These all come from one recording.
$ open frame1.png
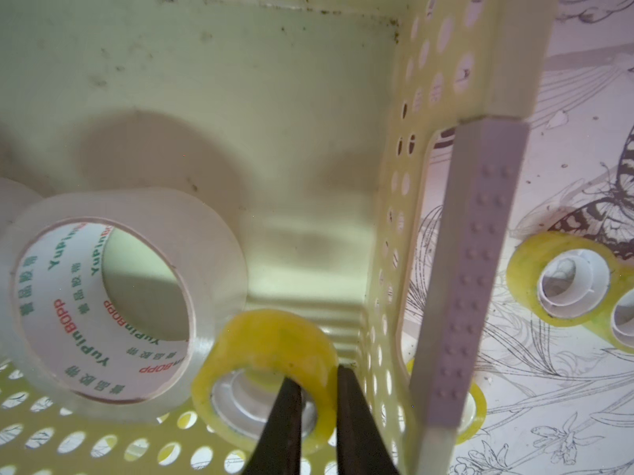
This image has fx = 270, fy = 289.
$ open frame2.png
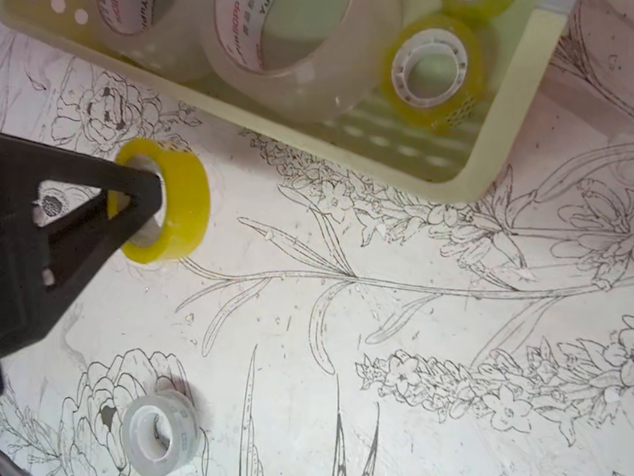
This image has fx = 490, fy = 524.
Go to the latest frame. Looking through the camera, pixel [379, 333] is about 0.257 m away.
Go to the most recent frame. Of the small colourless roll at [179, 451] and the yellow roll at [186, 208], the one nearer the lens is the yellow roll.
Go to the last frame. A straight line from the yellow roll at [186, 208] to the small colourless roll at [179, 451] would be 0.155 m long.
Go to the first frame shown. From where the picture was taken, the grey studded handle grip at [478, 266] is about 0.066 m away.
